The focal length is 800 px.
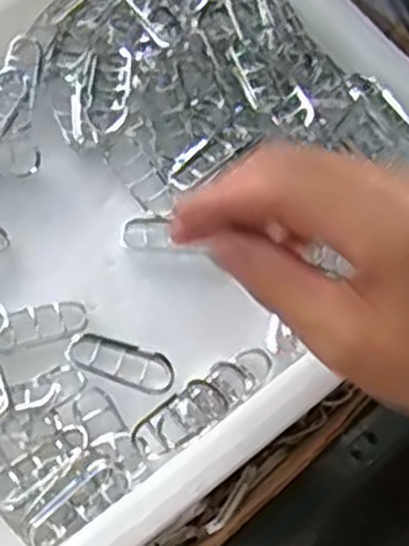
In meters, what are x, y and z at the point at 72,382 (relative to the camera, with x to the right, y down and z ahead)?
(-0.061, 0.051, 0.365)

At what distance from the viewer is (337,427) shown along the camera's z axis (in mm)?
385

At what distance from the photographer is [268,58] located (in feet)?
1.514

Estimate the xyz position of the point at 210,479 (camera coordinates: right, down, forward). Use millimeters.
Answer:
(3, 89, 340)

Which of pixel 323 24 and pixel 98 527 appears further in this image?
pixel 323 24

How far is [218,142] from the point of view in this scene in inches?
17.50

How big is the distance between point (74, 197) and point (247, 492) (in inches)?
6.87

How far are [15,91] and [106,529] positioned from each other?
23.9 centimetres

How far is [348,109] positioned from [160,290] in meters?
0.153

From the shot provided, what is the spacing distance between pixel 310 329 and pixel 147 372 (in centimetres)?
11.0

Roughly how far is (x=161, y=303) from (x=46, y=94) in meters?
0.132

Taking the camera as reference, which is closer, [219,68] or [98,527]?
[98,527]

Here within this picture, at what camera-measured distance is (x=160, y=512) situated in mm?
330

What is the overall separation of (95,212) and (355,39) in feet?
0.585

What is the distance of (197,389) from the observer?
37.2 cm

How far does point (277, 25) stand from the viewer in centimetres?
47.2

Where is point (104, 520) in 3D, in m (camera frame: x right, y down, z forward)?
(-0.041, 0.103, 0.321)

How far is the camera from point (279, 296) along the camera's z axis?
305 millimetres

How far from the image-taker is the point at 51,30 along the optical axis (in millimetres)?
452

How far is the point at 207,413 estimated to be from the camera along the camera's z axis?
1.208 ft
